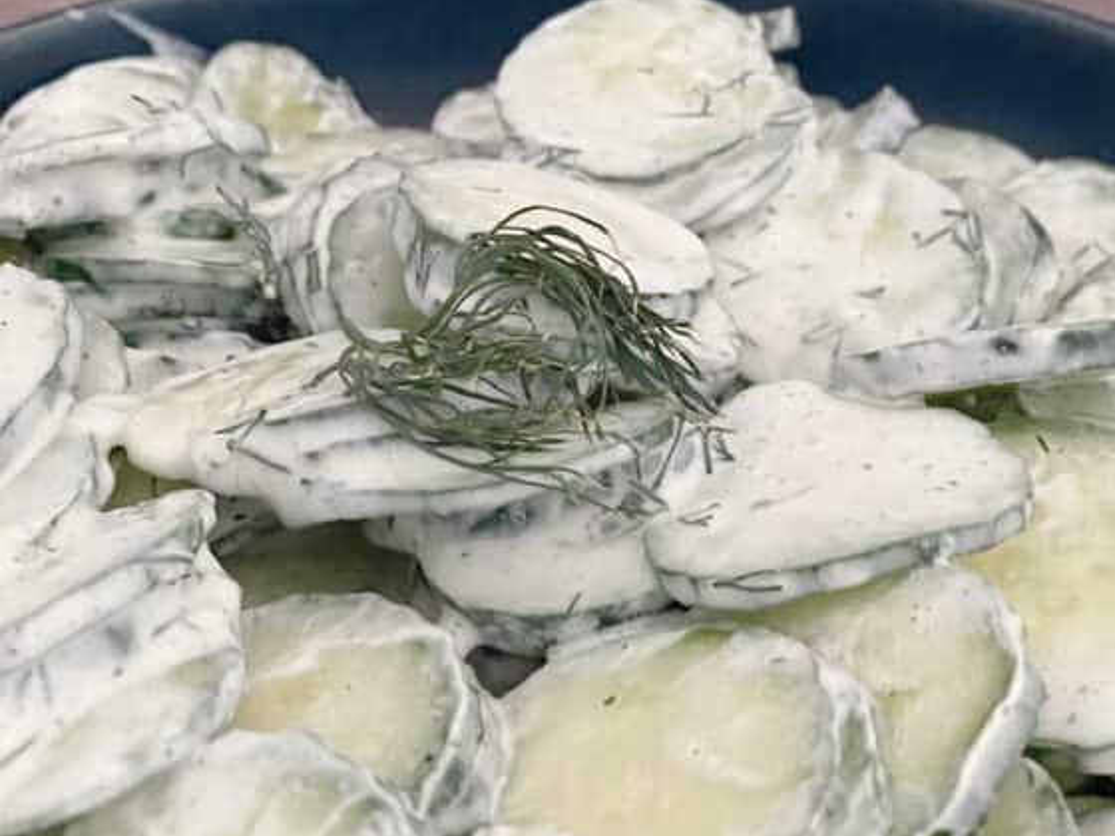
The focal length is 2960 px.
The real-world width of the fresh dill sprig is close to 4 centimetres.
